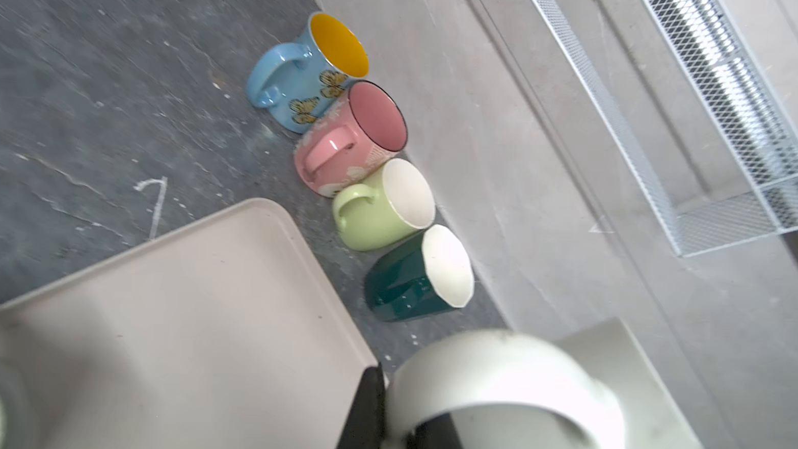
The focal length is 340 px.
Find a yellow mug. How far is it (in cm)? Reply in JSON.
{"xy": [381, 209], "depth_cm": 36.3}
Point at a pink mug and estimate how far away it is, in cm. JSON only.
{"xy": [358, 135], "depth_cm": 34.7}
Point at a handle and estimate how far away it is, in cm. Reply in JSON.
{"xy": [287, 52], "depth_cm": 33.8}
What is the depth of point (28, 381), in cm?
20.2
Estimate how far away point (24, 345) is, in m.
0.21
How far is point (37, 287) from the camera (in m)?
0.22
